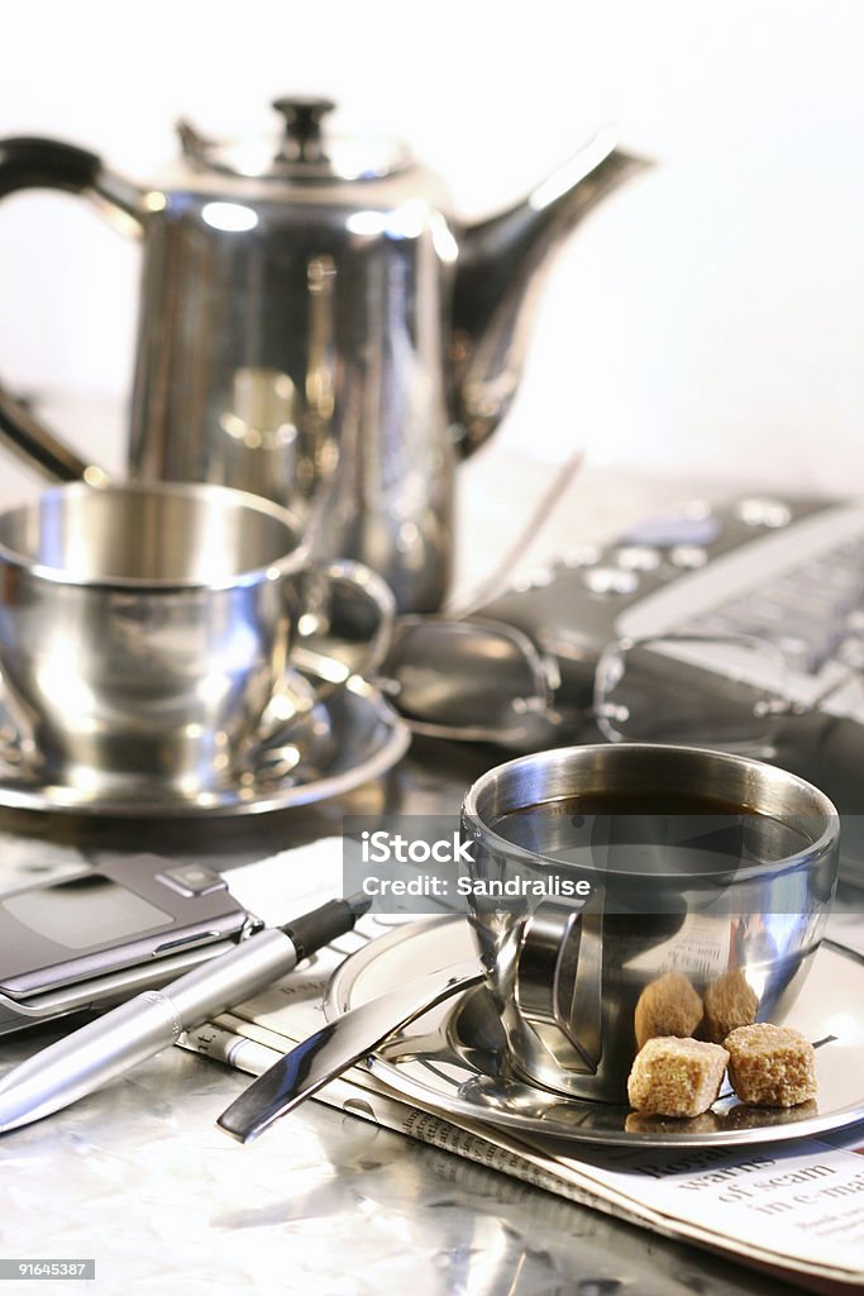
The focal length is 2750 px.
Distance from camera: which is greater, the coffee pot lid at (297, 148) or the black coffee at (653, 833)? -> The coffee pot lid
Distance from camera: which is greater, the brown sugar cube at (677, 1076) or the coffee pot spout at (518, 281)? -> The coffee pot spout
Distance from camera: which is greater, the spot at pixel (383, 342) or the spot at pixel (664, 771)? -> The spot at pixel (383, 342)
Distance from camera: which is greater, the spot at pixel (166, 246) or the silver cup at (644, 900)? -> The spot at pixel (166, 246)
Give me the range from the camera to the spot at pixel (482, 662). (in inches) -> 33.7 inches
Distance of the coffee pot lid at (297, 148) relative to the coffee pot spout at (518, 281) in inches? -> 3.8 inches
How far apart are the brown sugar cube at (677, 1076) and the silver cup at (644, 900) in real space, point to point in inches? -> 1.5 inches
